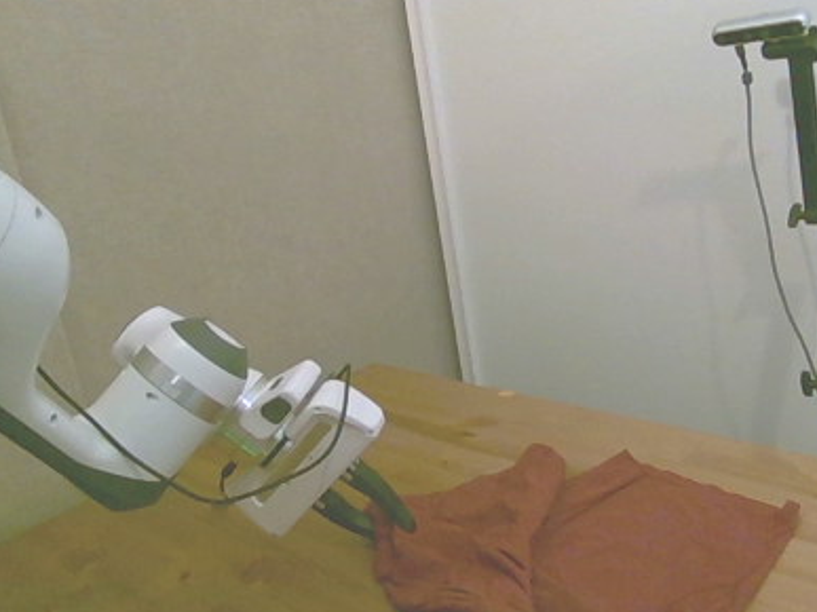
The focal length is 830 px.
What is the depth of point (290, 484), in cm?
86.1
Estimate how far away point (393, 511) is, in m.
0.86
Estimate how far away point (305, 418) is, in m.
0.82
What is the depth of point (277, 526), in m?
0.89
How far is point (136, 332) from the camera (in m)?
0.79
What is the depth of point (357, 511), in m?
0.89
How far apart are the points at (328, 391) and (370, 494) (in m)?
0.12
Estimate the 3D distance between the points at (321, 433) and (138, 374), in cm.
18.8
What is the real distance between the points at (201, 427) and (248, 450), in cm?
9.1
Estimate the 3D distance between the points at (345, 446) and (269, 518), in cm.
13.9
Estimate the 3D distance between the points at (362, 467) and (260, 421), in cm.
11.8
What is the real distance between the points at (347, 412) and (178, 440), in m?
0.16
